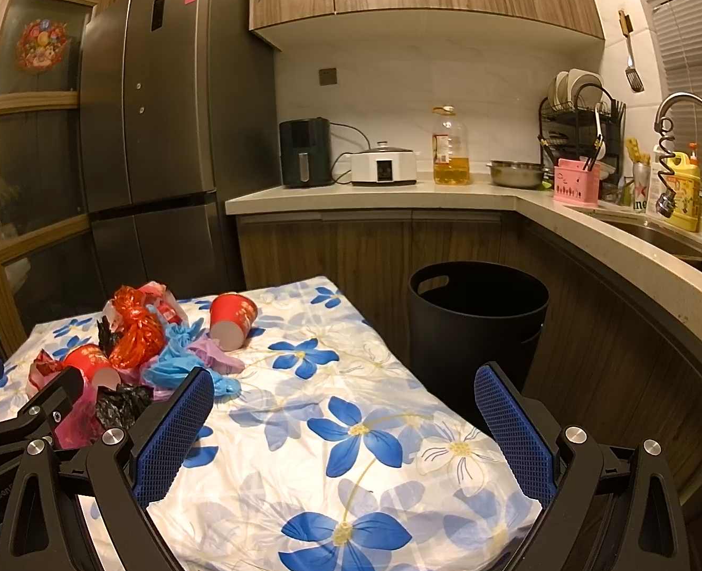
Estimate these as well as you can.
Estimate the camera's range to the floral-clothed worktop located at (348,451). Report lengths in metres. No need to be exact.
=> 0.28 metres, roughly.
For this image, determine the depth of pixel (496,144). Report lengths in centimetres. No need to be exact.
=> The depth is 132 centimetres.
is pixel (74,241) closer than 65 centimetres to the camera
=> no
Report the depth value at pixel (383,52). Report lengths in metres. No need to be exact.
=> Around 1.24 metres.
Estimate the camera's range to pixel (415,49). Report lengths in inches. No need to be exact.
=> 48 inches.
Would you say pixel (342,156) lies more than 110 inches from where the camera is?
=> no
